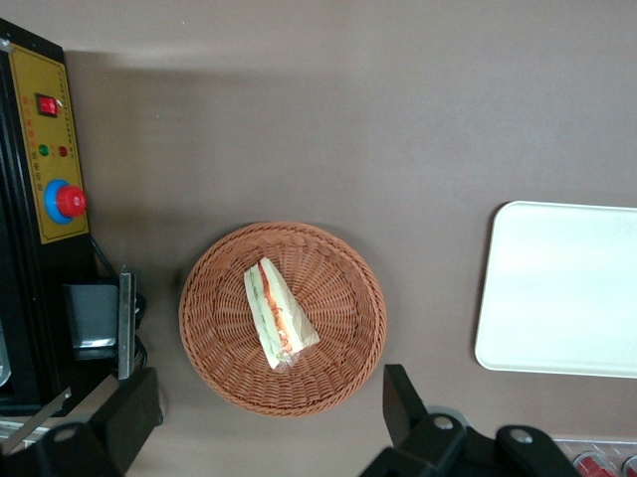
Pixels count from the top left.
| the round reddish-brown basket at (349, 368) z-depth | 58cm |
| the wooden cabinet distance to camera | can't see any wooden cabinet |
| sandwich (x, y) | (278, 315) |
| the point at (359, 457) distance from viewpoint | 65cm |
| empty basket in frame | no |
| cream tray (x, y) | (557, 288) |
